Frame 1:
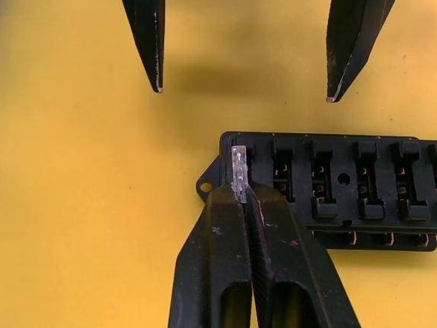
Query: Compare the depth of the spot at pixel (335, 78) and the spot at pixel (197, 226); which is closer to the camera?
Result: the spot at pixel (197, 226)
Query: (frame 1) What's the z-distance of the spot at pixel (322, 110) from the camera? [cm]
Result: 14.6 cm
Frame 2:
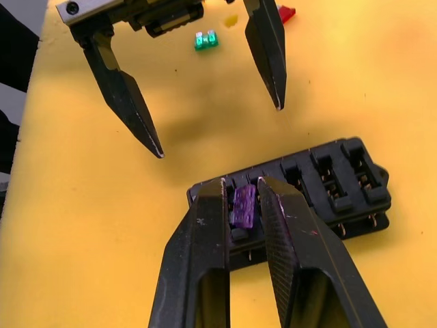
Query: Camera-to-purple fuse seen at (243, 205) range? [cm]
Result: 12.0 cm
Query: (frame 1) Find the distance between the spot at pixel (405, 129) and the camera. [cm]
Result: 14.3 cm
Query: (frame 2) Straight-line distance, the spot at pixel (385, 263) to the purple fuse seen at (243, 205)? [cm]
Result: 7.2 cm
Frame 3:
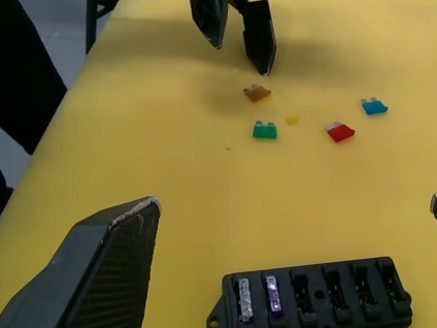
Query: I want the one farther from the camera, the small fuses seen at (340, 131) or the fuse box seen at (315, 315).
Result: the small fuses
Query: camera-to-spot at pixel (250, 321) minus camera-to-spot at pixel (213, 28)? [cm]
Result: -11.2 cm
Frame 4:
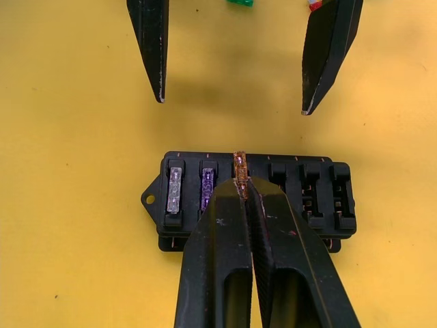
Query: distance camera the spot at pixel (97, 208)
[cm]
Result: 13.3 cm
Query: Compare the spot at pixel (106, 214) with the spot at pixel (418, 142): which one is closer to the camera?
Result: the spot at pixel (106, 214)
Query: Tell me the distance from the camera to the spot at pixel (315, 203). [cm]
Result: 12.2 cm
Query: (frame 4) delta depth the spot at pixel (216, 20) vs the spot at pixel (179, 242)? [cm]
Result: 4.5 cm
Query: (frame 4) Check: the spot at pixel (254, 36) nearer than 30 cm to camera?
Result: yes
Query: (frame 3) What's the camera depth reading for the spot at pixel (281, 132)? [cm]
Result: 31.7 cm
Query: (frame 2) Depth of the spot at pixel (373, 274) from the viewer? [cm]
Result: 12.2 cm
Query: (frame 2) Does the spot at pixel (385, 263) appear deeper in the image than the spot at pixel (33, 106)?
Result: no
